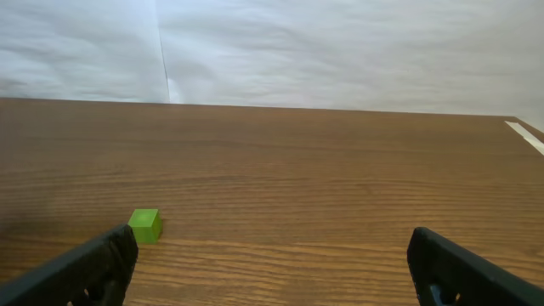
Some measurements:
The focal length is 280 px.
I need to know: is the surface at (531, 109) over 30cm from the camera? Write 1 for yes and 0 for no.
1
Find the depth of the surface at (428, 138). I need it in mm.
Its depth is about 530mm.
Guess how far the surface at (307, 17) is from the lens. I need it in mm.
530mm or so.
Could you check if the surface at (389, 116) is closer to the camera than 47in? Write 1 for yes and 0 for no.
1
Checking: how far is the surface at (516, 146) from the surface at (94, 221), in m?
About 0.701m, straight-line.
